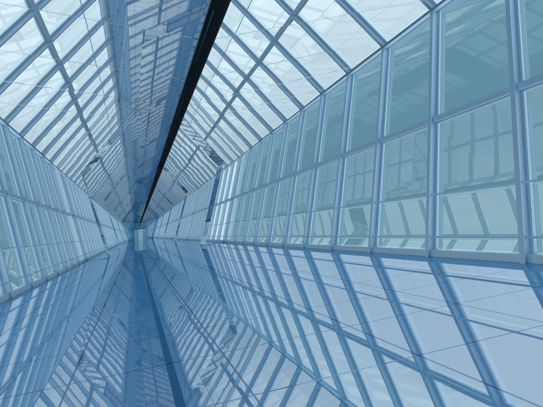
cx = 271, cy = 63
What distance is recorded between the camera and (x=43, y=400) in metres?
2.68

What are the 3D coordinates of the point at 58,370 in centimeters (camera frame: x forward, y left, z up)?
(328, 156, -224)

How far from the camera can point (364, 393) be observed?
2209mm

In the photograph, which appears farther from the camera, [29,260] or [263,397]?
[29,260]

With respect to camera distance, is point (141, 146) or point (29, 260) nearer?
point (141, 146)

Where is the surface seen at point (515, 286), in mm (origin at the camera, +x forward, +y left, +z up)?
(4199, -2279, -2090)

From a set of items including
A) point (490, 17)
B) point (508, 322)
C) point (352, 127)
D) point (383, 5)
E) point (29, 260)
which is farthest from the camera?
point (490, 17)

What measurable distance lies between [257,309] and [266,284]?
1793mm

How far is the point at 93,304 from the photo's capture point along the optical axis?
6499mm

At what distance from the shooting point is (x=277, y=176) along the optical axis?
1722 cm

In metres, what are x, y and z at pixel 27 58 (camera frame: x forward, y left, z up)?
(8.13, 4.41, 0.09)

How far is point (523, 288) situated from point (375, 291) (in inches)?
56.6

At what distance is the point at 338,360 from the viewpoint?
9.00ft

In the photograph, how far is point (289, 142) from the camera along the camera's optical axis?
35.0 meters

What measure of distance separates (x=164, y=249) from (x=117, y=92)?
56.2ft

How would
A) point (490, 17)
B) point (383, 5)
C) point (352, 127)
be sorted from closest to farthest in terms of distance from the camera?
point (383, 5) → point (352, 127) → point (490, 17)

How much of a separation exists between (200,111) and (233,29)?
203 inches

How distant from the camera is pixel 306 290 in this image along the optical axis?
17.8ft

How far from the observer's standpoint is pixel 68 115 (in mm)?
11917

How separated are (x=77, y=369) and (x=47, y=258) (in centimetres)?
2231

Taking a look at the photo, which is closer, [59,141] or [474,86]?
[59,141]

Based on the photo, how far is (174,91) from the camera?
368 inches

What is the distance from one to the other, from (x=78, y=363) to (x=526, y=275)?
4.33 metres
